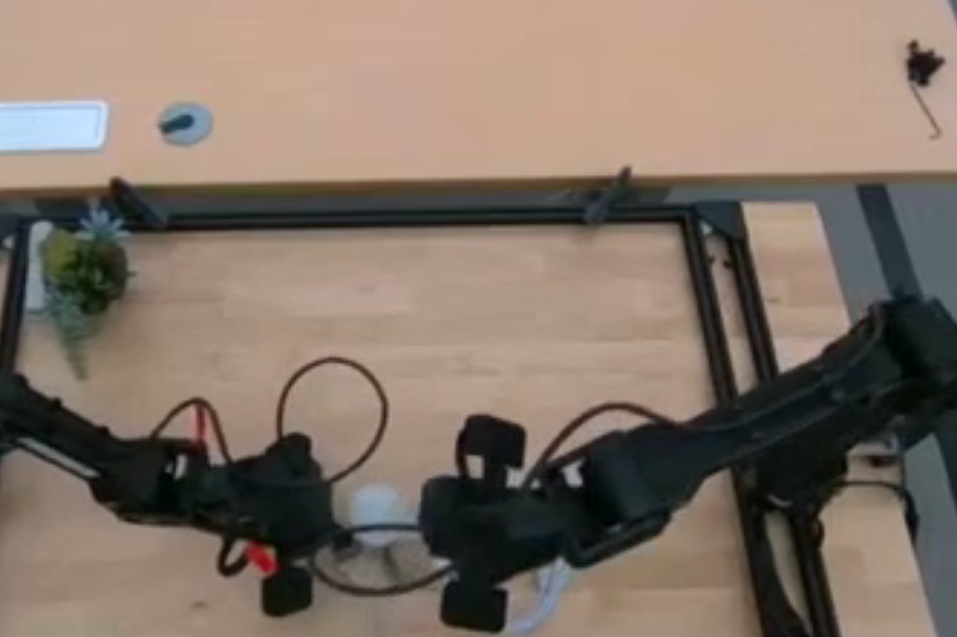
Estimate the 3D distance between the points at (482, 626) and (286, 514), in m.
0.223
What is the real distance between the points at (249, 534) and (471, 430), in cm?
25.2
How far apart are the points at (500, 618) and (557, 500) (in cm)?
15.8
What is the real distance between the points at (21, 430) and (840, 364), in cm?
60.9
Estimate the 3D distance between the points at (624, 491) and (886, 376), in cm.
19.4
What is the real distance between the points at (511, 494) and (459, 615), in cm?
11.2
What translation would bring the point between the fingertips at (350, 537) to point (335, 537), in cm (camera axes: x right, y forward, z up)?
-1.5, -2.5, 0.5
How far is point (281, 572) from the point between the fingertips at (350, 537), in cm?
11.7
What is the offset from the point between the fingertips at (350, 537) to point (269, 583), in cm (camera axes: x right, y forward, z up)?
-8.1, -8.3, -3.0
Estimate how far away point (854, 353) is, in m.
0.641
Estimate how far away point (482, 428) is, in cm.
82.0
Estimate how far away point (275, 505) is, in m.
0.834
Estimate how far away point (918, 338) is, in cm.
67.8
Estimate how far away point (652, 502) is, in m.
0.653
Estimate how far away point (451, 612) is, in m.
0.775
